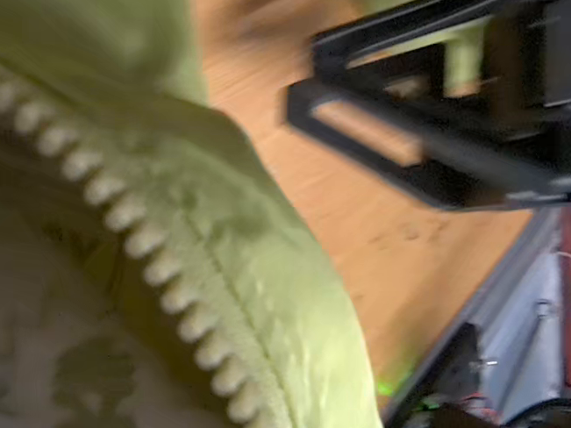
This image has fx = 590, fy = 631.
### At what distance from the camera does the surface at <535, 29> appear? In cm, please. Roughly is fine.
Approximately 16 cm.

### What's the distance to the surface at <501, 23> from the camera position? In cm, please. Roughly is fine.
Approximately 17 cm.

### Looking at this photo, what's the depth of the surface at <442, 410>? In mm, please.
Approximately 445 mm.

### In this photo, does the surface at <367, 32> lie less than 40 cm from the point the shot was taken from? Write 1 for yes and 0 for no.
1

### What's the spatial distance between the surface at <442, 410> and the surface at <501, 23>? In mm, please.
Approximately 339 mm.

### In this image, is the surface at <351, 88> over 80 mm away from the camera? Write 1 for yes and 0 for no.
1

